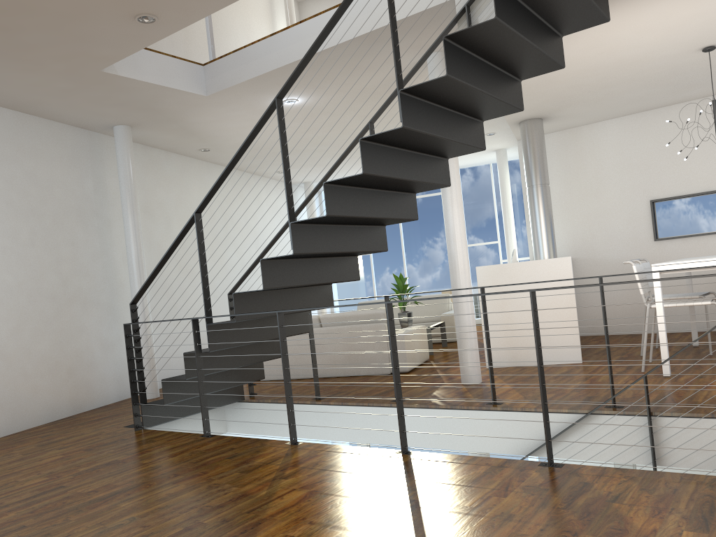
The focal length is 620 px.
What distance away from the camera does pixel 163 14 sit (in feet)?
11.3

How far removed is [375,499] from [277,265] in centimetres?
159

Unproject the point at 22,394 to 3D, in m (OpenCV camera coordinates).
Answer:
(-2.47, 0.81, 4.55)

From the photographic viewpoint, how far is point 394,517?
6.94 feet

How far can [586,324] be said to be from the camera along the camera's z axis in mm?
6576

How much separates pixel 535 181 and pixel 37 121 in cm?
438

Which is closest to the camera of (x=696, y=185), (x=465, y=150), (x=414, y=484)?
(x=414, y=484)

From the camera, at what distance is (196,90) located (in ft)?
15.7

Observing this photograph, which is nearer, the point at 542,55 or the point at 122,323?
the point at 542,55

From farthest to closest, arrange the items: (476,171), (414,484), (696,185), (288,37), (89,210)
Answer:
(476,171) > (696,185) > (89,210) > (288,37) > (414,484)

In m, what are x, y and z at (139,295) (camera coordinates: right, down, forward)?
(-1.44, 0.07, 4.08)

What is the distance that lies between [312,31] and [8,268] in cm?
279

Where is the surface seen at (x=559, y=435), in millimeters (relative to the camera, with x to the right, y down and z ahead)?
(1114, 831, 3424)

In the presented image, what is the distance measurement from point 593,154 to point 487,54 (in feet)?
12.9

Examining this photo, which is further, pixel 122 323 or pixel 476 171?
pixel 476 171

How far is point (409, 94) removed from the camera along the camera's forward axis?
289 centimetres

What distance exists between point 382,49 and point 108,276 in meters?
3.09

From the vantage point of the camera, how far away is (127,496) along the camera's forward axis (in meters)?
2.67

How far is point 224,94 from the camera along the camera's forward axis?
490 centimetres

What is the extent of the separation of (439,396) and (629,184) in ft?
11.5

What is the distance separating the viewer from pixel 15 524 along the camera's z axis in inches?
97.1

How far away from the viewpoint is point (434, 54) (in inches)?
176

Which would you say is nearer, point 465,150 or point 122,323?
point 465,150
